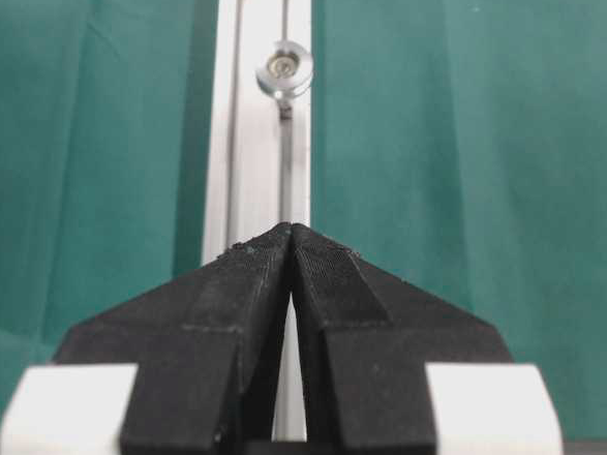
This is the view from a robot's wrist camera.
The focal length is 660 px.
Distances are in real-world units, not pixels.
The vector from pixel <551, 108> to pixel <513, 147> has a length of 4.0 cm.
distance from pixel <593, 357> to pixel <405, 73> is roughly 20.3 cm
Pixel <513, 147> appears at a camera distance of 41.0 cm.
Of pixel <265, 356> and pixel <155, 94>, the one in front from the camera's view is pixel <265, 356>.
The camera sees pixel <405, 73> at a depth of 42.6 cm.
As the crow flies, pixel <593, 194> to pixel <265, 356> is 35.8 cm.
